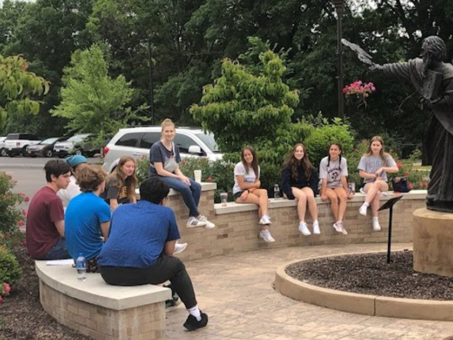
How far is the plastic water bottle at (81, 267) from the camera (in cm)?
571.9
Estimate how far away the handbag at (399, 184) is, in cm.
1135.9
